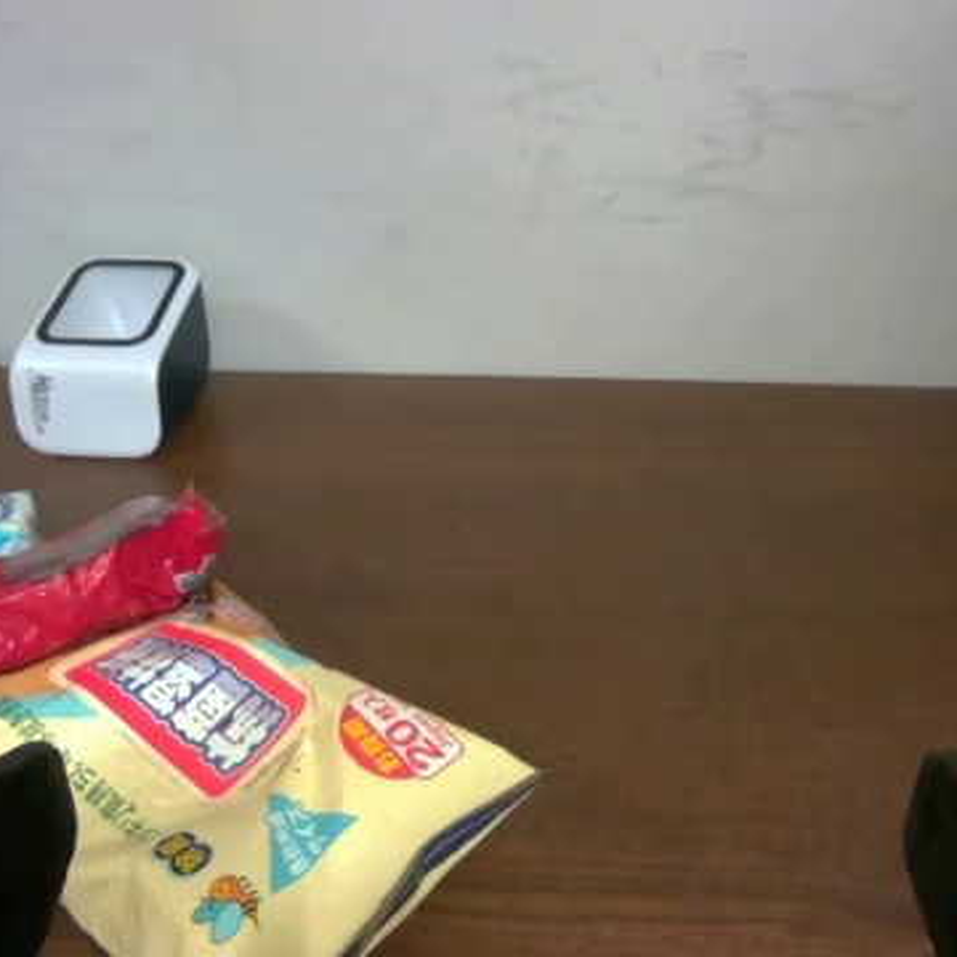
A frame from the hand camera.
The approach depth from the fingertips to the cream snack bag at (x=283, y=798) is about 4.8 inches.
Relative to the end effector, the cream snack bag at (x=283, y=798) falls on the left.
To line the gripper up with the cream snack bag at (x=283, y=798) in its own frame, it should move 2.4 inches to the left and 4.9 inches down.
